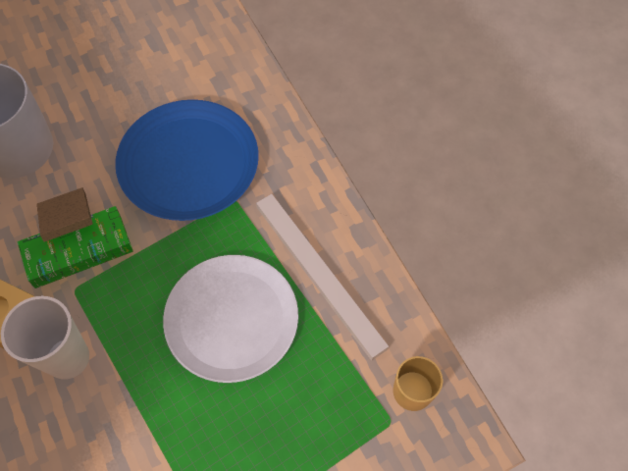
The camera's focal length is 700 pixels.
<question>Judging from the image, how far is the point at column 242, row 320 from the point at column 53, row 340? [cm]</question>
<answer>about 20.3 cm</answer>
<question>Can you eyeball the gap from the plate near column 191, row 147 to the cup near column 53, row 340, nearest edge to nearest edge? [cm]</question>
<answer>about 15.7 cm</answer>
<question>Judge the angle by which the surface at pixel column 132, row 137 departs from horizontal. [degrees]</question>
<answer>about 37°</answer>
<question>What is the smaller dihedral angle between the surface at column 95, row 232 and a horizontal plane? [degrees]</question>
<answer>about 0°</answer>
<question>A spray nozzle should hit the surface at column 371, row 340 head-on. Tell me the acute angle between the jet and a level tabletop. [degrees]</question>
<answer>about 90°</answer>
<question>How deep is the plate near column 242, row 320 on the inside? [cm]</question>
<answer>about 0.9 cm</answer>
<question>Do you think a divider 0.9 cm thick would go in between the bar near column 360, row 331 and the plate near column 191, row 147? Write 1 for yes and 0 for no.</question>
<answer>1</answer>
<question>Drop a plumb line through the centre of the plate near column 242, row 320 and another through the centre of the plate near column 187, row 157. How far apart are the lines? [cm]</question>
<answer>about 21.1 cm</answer>
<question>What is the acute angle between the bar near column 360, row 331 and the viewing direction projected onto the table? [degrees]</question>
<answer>about 36°</answer>
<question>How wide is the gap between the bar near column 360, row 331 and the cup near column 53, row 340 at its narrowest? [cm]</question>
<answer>about 24.3 cm</answer>
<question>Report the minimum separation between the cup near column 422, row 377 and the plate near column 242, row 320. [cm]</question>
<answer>about 11.6 cm</answer>
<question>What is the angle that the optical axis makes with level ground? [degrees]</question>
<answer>about 64°</answer>
